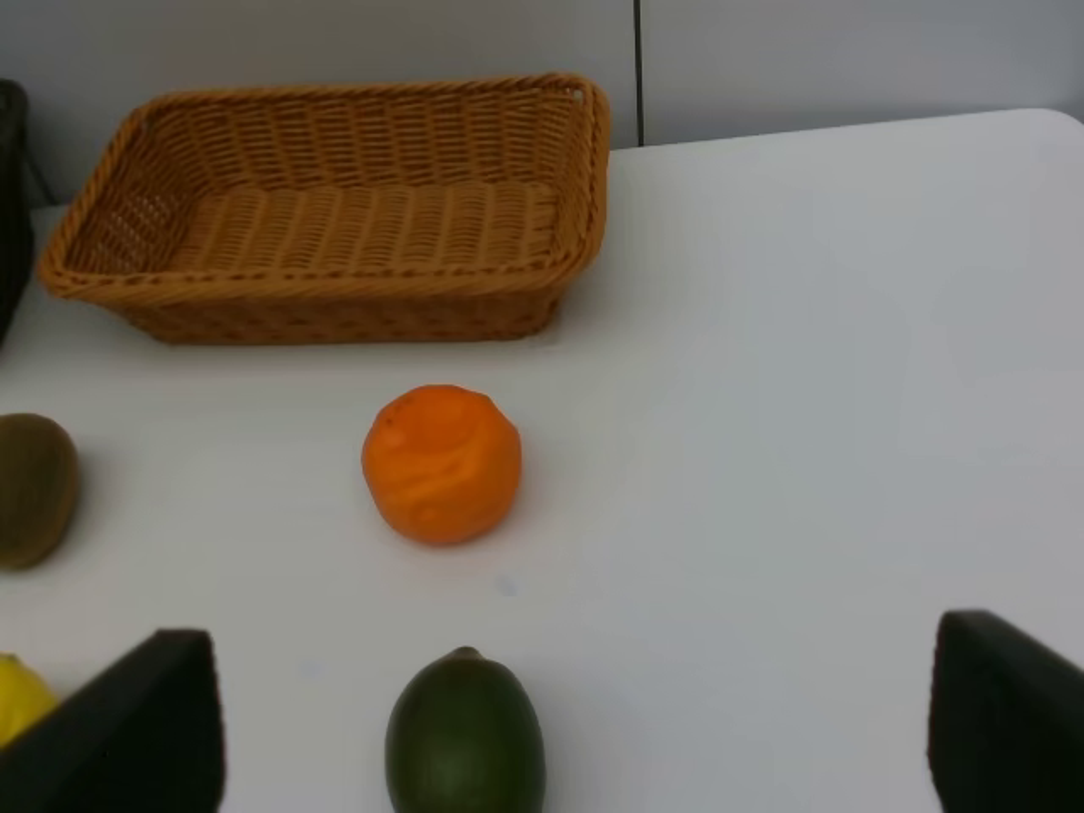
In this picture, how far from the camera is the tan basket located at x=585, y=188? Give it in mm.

It's about 533mm away.

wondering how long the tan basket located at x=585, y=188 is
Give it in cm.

It's about 29cm long.

